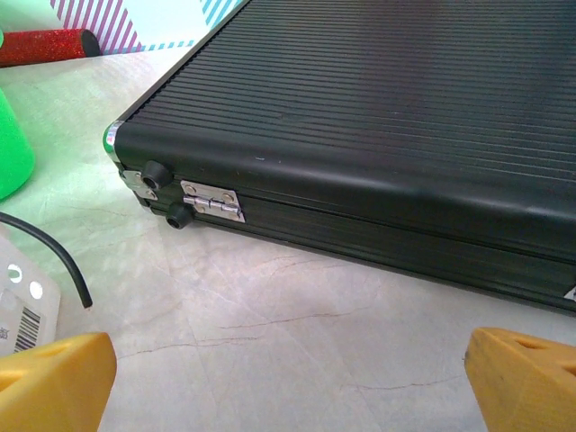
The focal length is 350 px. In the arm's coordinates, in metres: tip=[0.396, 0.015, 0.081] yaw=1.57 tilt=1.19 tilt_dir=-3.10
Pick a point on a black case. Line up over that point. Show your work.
Black case: pixel (394, 134)
Where the gripper would land: (308, 414)
Gap right in the image ≈ 0.046 m
Gap up in the image ≈ 0.089 m
Image right, in the arm's axes = (cos(yaw), sin(yaw)) = (cos(1.57), sin(1.57)) = (0.001, 1.000)
Image up, in the arm's axes = (-sin(yaw), cos(yaw)) = (-1.000, 0.001)
Move = gap right * image right + gap up * image up = 0.046 * (0.001, 1.000) + 0.089 * (-1.000, 0.001) = (-0.089, 0.046) m
Target = tip + move = (0.396, 0.015) + (-0.089, 0.046) = (0.307, 0.061) m
Distance to move = sqrt((-0.089)^2 + 0.046^2) = 0.100 m
Lined up before the move (within 0.02 m)? 0.100 >= 0.02, so no
